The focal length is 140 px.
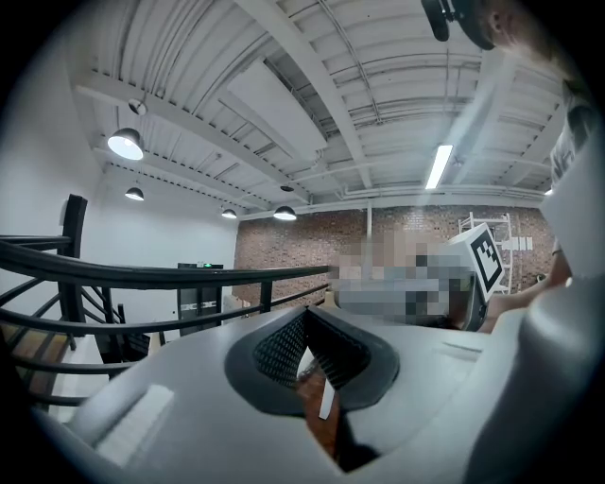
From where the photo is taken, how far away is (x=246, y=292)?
17.895 ft

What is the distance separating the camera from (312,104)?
4.910 ft

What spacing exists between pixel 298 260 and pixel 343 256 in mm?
1458

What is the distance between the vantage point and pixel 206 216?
496.4 centimetres

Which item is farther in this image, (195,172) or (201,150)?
(195,172)

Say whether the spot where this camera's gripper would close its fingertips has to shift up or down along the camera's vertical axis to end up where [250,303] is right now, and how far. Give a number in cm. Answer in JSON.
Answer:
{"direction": "down", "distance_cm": 270.2}

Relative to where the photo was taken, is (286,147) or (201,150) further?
(201,150)

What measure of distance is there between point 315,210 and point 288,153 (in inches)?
91.23

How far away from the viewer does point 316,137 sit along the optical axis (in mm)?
1750

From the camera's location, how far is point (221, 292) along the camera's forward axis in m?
5.610

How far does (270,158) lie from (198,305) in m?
6.217

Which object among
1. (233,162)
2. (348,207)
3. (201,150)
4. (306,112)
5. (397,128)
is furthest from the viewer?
(348,207)

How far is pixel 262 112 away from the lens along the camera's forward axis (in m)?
1.334

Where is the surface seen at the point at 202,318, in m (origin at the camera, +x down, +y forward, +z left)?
(0.387, 0.531, 0.472)

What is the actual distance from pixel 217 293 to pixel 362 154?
7088 millimetres

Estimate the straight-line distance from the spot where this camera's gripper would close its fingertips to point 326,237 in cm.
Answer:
398.0

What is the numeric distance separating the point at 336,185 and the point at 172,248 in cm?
569.7

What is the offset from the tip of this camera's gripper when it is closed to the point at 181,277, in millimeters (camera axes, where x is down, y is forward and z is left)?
(115, 349, 497)

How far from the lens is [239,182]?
12.957ft

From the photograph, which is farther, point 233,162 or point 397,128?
point 233,162

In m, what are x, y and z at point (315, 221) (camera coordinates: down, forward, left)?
(-0.435, 4.323, -0.359)

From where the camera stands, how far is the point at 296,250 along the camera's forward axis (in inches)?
177.50

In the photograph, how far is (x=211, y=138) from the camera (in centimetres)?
182.2

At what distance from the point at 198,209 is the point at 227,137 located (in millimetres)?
3791

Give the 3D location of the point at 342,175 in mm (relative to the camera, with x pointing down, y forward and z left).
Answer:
(-1412, 3113, -912)

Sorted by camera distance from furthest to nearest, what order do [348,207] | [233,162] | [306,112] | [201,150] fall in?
1. [348,207]
2. [233,162]
3. [201,150]
4. [306,112]

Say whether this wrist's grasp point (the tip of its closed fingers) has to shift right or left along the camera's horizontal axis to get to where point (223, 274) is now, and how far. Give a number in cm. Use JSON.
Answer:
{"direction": "left", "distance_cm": 38.8}
